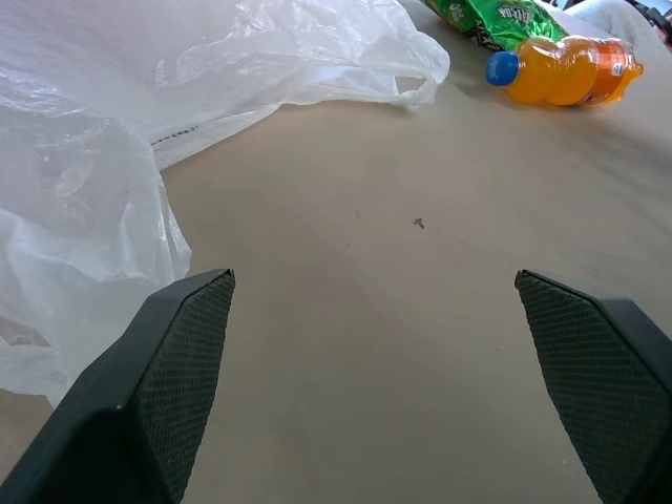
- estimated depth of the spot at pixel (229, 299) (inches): 4.0
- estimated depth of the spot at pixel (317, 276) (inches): 7.5
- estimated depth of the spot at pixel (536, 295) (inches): 3.8
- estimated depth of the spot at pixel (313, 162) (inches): 9.8
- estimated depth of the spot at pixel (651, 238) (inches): 10.7
